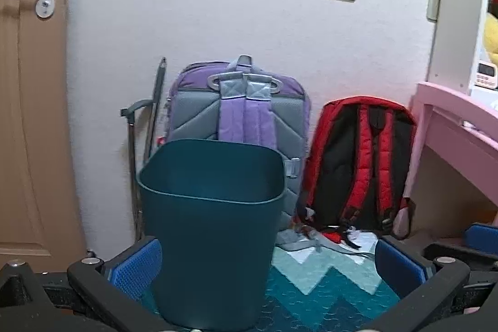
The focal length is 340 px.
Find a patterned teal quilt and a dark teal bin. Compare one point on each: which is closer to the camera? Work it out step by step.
Patterned teal quilt: at (332, 287), depth ≈ 71.3 cm
Dark teal bin: at (211, 232), depth ≈ 46.5 cm
Depths: 46.5 < 71.3
Closer to the camera: dark teal bin
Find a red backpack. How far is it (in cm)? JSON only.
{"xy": [364, 164], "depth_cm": 85.4}
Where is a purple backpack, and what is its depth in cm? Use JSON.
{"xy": [239, 109], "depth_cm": 70.0}
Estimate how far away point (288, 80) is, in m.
0.714
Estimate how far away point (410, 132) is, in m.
0.865
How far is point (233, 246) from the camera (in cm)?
47.7
